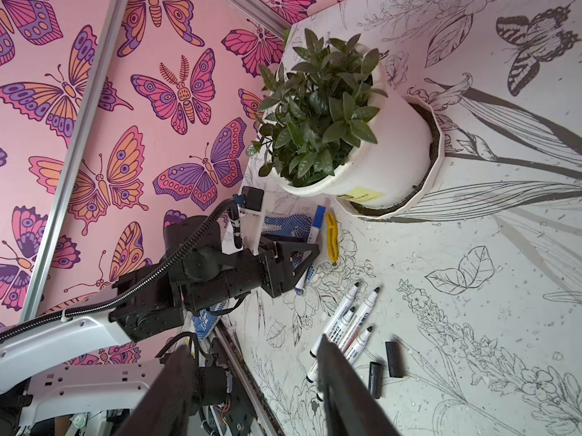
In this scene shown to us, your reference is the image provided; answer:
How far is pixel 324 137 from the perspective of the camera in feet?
0.810

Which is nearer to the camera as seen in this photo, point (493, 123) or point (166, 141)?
point (493, 123)

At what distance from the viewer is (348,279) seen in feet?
1.402

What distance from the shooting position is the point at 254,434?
50.6 cm

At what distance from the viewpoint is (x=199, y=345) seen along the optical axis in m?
0.713

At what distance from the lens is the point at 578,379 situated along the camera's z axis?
25.5cm

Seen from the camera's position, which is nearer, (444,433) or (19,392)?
(444,433)

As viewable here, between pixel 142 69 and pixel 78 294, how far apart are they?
543mm

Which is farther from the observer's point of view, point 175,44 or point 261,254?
point 175,44

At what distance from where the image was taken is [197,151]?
726 mm

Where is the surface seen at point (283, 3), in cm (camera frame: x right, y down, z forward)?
(-2.1, -49.2, 66.4)

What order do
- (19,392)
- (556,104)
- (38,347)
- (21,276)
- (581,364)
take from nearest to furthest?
(581,364) < (556,104) < (38,347) < (19,392) < (21,276)

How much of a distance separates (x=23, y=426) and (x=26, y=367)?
10.1 centimetres

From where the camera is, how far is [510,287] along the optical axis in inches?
11.60

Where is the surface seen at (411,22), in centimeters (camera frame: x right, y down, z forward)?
(17.6, -27.5, 43.3)

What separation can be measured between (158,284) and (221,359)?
0.331m

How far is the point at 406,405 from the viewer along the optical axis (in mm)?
341

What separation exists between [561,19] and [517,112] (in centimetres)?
8.7

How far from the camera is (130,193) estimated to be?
66.2 centimetres

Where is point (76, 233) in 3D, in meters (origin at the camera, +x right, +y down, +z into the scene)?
(-0.513, 0.035, 0.620)

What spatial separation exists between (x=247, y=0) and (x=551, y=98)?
2.135 ft

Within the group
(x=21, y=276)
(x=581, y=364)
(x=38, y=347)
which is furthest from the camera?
(x=21, y=276)

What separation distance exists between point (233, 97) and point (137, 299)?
566 millimetres
